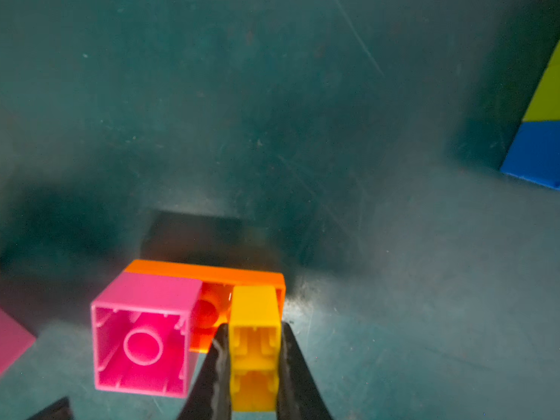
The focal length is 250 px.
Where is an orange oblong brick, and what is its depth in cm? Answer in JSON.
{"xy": [220, 278], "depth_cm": 9.7}
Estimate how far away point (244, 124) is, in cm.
10.2
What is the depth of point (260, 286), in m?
0.09
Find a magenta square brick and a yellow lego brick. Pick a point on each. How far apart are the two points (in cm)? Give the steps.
Magenta square brick: at (145, 361), depth ≈ 8.3 cm
Yellow lego brick: at (255, 322), depth ≈ 7.3 cm
Gap in the image plane ≈ 4.0 cm
Depth gap = 8.3 − 7.3 = 1.0 cm
Distance = √(gap in the image plane² + depth gap²) = √(4.0² + 1.0²) = 4.1 cm
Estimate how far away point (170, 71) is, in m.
0.10
